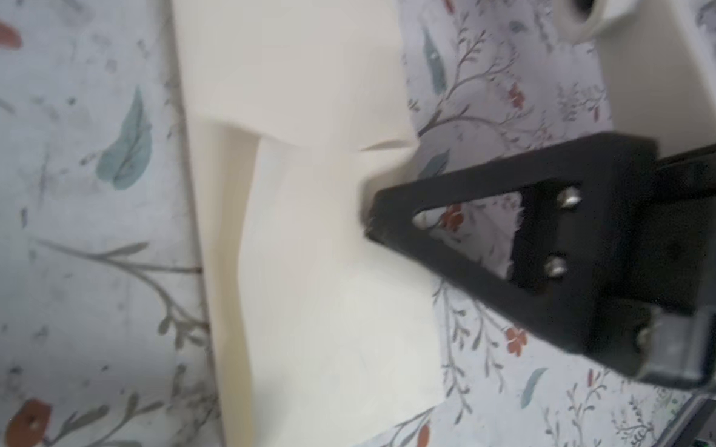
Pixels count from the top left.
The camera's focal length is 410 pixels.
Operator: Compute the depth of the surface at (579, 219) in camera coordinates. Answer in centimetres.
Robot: It's 13.1 cm away.
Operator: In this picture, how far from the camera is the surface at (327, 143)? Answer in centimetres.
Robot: The depth is 14.8 cm.
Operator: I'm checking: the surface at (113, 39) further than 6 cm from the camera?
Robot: Yes
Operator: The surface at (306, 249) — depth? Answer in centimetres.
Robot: 13.7 cm from the camera.
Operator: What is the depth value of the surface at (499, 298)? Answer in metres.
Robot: Estimated at 0.137 m.
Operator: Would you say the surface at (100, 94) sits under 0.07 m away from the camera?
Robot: No
